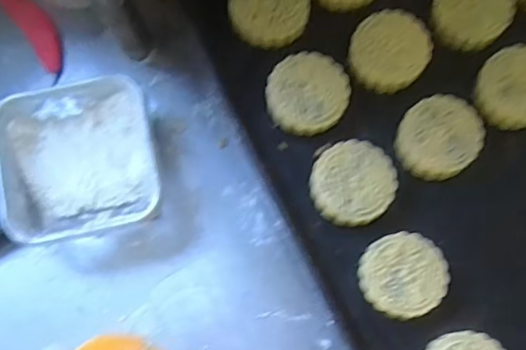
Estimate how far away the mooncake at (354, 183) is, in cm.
46.9
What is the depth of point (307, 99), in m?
0.466
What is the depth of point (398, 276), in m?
0.442
